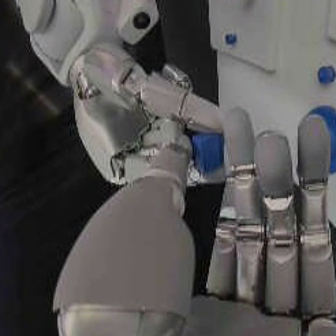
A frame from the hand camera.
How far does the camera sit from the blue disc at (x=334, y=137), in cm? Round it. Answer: 13 centimetres or so.
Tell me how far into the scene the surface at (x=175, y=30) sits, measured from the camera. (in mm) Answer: Depth: 454 millimetres.
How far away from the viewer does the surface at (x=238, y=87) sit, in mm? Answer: It's 287 millimetres away.
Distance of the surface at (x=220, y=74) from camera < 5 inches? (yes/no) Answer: no
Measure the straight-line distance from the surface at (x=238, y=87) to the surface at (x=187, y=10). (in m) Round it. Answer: Around 0.20 metres.
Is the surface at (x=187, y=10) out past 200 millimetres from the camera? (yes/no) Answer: yes
